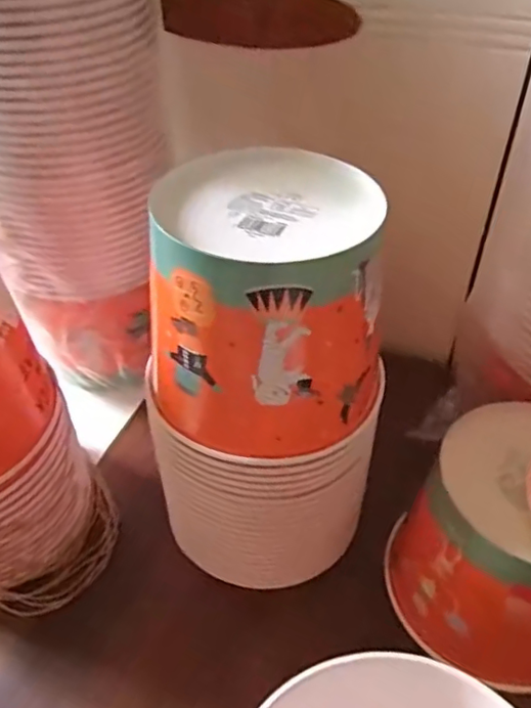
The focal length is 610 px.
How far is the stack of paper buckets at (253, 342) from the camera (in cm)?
43.2
